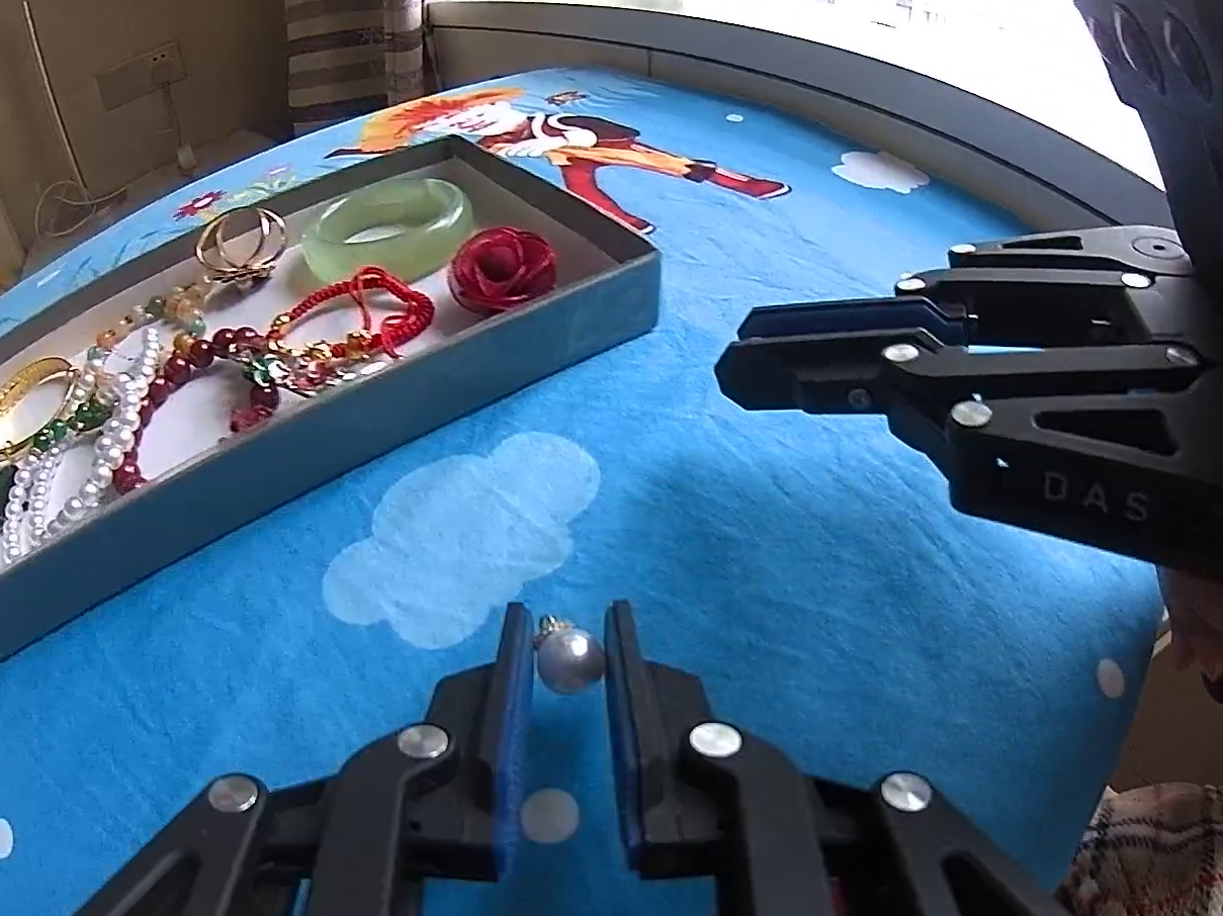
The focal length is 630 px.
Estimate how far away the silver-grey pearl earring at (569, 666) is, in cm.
12.2
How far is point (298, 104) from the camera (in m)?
0.827
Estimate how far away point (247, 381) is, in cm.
20.9
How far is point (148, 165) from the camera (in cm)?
89.8
